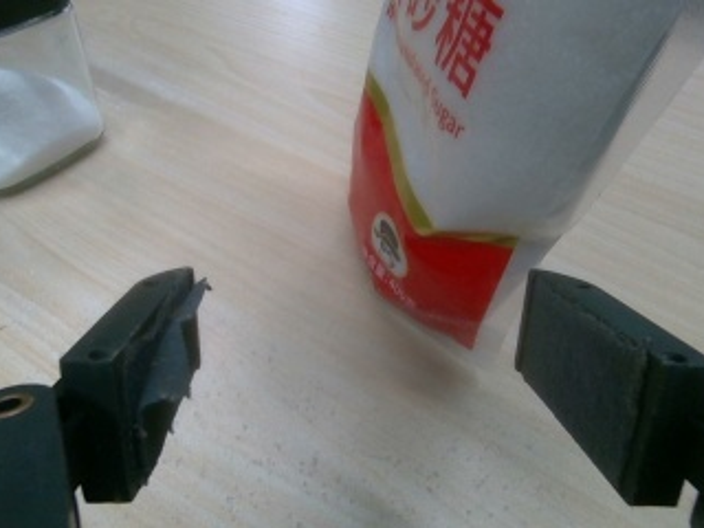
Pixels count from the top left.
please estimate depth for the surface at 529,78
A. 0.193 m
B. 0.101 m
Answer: B
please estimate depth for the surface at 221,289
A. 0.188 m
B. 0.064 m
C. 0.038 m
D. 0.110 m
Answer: A
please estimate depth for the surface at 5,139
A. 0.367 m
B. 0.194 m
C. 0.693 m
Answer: B
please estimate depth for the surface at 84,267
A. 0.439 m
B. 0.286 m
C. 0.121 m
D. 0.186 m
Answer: D
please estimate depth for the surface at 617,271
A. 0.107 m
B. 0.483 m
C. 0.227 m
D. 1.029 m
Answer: C
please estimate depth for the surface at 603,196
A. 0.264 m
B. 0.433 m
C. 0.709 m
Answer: A
